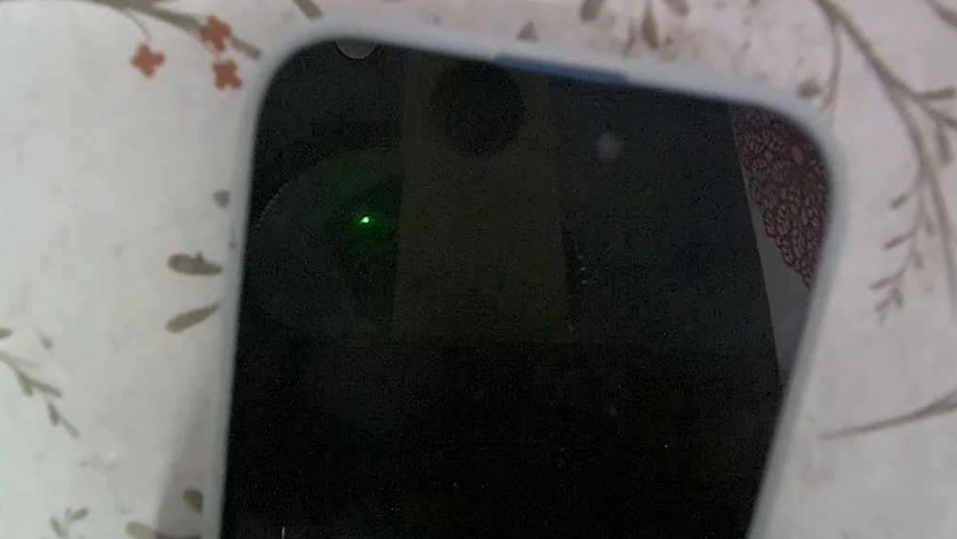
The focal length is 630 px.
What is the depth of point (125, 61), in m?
0.085
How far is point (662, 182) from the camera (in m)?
0.079
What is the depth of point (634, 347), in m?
0.083
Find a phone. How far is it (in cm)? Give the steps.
Position in the image: (531, 235)
Edge pixels: (222, 413), (768, 461)
Span in the image = √((768 - 222)² + (461 - 413)²) = 548 px
True span ≈ 7.5 cm
Depth = focal length × true span / span in the image = 630 × 7.5 / 548 = 8.6 cm
